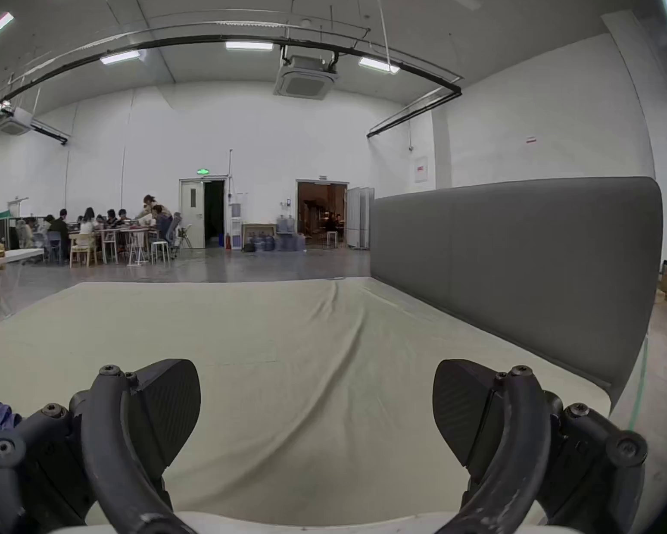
Prompt: Can you tell how far the surface at (327, 372) is from the camera? In m, please.
Response: 0.59m

Prompt: depth of the surface at (398, 137) relative to the surface at (351, 432), how much more
In m, please.
Response: 7.51m

Prompt: Between the surface at (156, 341) and the surface at (450, 179), which is nearer the lens?
Response: The surface at (156, 341)

